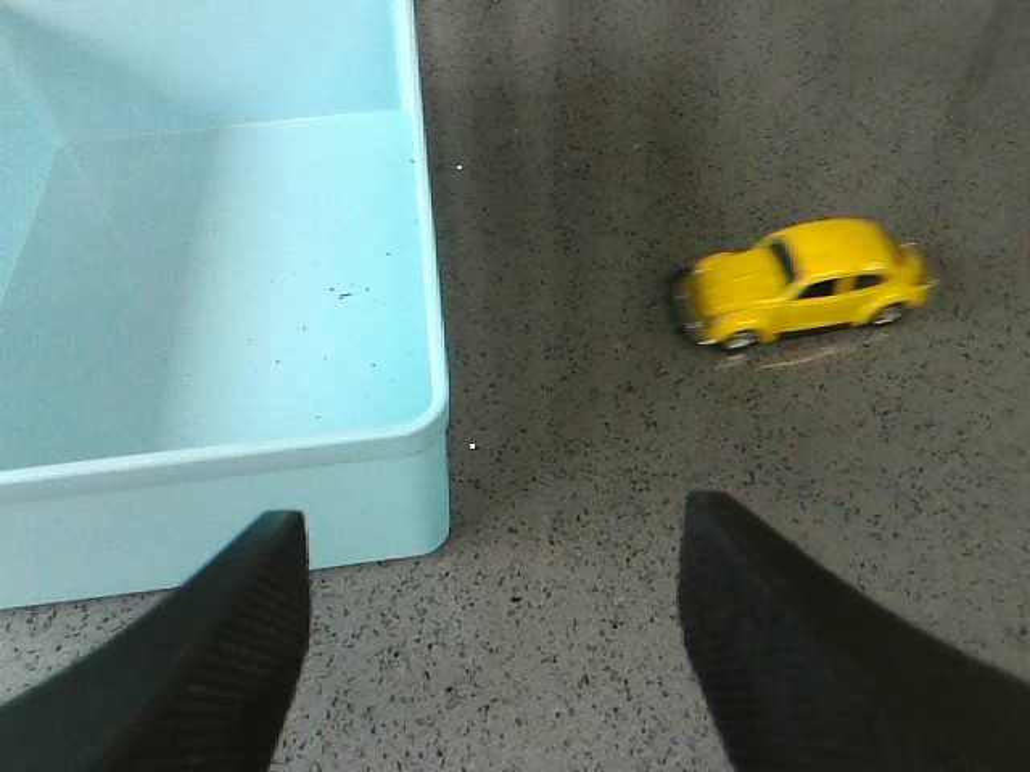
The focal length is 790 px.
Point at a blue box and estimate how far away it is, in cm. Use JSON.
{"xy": [222, 325], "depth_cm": 38.7}
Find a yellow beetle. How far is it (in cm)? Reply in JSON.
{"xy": [821, 274], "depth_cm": 33.7}
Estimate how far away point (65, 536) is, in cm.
25.4
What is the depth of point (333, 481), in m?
0.24
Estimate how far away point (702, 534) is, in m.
0.11
